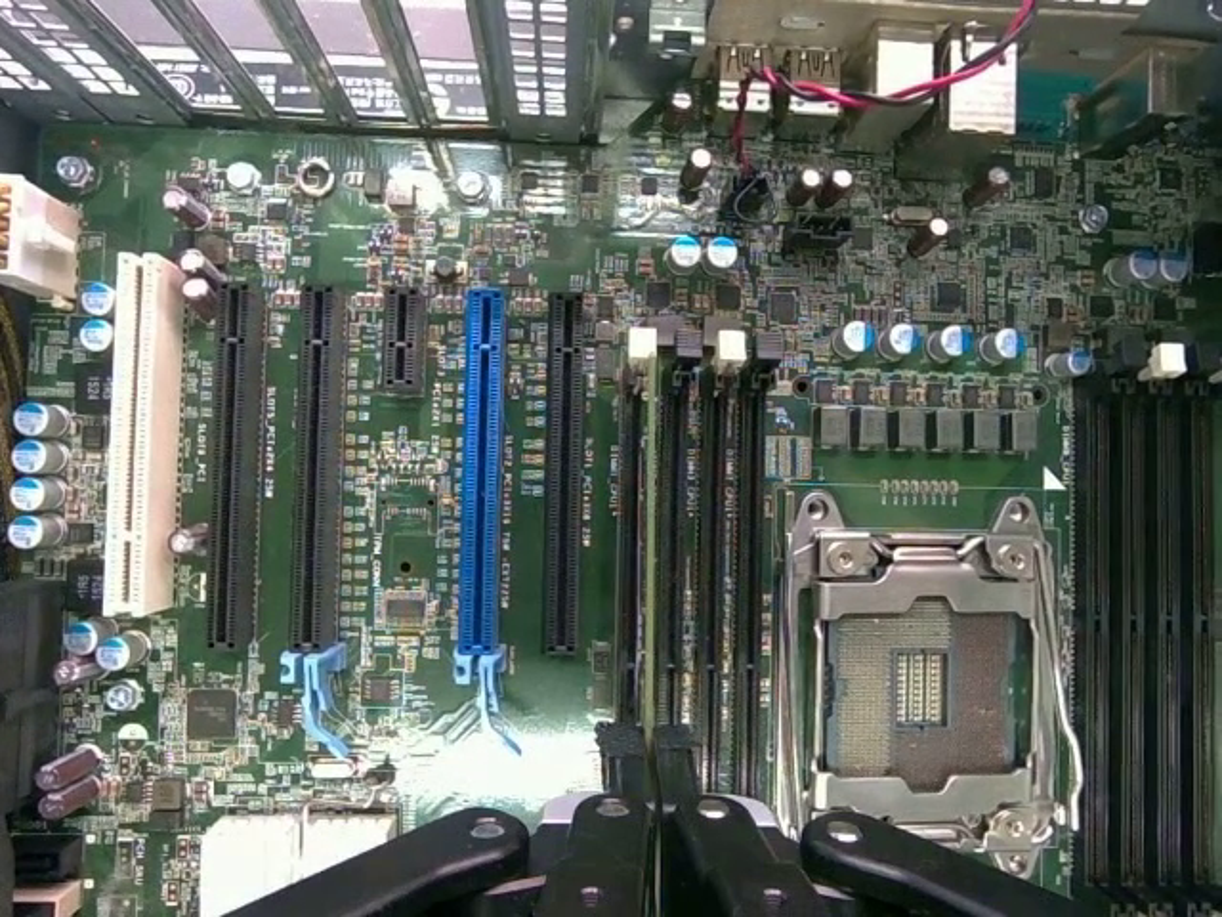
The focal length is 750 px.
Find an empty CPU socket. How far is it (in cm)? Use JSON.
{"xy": [928, 669], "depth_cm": 20.0}
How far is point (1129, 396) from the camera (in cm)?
20.5
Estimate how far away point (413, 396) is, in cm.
19.5
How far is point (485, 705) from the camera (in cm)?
18.6
